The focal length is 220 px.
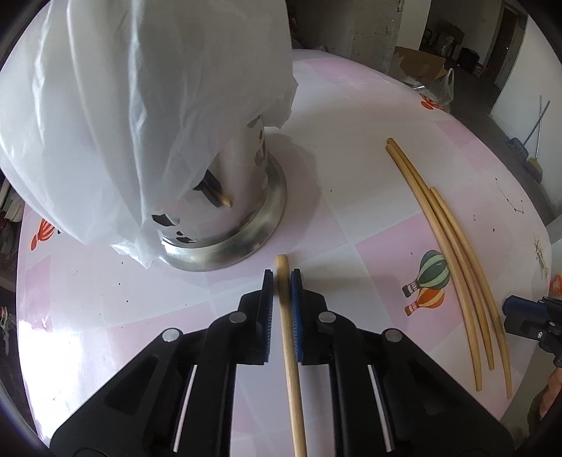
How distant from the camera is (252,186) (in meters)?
0.12

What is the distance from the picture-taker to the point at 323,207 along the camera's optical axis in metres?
0.15

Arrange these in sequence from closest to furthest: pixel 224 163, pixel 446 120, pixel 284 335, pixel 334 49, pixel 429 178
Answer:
pixel 224 163, pixel 284 335, pixel 429 178, pixel 446 120, pixel 334 49

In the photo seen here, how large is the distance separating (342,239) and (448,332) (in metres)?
0.11

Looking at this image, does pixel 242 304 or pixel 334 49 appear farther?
pixel 334 49

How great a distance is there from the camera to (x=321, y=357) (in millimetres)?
67

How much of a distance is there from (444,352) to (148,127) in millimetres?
193

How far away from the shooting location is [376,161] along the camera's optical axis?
173 millimetres

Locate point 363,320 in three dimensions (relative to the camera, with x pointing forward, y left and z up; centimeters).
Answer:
(11.7, -5.0, -5.9)

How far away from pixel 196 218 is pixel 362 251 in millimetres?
105

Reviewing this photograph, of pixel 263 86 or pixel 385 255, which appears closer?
pixel 263 86

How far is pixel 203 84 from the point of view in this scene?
0.04 m

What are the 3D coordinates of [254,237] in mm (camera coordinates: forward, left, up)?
(136, 18, -9)

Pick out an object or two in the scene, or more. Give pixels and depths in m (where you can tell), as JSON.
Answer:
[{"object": "steel utensil holder", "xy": [239, 225], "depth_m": 0.127}, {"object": "white plastic bag", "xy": [140, 88], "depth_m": 0.030}, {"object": "single wooden chopstick", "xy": [289, 337]}, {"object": "pink-checked tablecloth", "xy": [351, 196], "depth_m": 0.156}]

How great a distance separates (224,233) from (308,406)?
117 millimetres

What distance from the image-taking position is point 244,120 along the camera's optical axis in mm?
66

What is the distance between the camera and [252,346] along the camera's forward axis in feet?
0.22

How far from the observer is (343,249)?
0.14m
